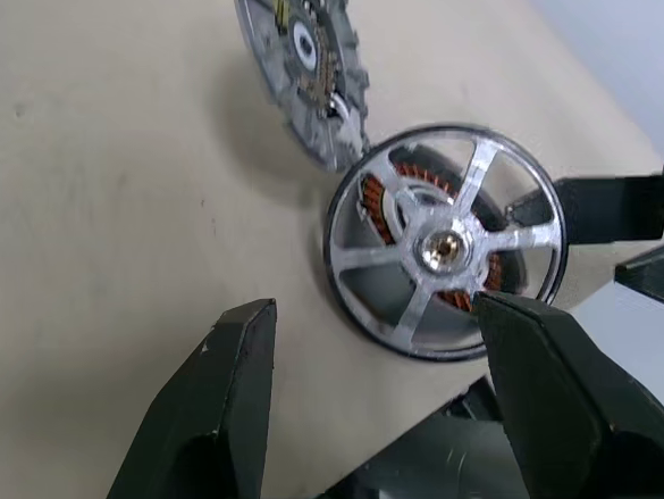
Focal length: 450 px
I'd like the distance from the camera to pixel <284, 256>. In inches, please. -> 6.6 in from the camera.
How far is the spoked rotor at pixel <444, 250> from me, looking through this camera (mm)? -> 159 mm.
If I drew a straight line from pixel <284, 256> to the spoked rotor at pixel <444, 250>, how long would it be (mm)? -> It's about 58 mm.
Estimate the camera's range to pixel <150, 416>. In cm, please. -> Roughly 6.4 cm.
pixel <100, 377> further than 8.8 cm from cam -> Yes.
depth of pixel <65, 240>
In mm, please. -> About 127 mm from the camera.
